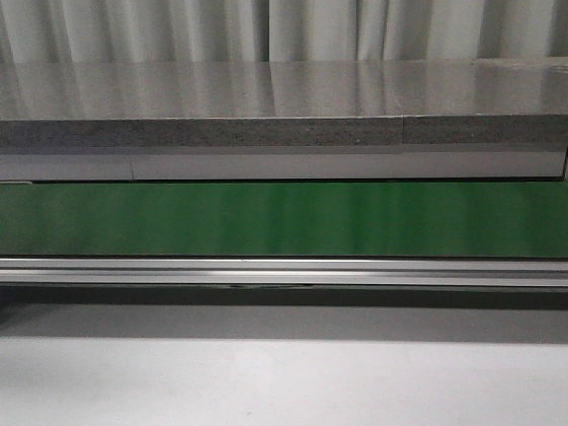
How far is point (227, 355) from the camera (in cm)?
36.3
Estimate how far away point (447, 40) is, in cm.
122.0
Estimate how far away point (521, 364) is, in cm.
34.7
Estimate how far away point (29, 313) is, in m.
0.413
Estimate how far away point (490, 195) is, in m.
0.454
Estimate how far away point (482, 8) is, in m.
1.183
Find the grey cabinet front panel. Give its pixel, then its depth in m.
(290, 161), 0.692 m
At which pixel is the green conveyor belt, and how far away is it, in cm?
(443, 219), 40.6 cm
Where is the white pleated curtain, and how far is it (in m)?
(38, 24), 1.268 m
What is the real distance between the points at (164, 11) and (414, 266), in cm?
119.2
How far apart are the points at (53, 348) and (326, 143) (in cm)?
41.8
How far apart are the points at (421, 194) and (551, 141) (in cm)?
30.4
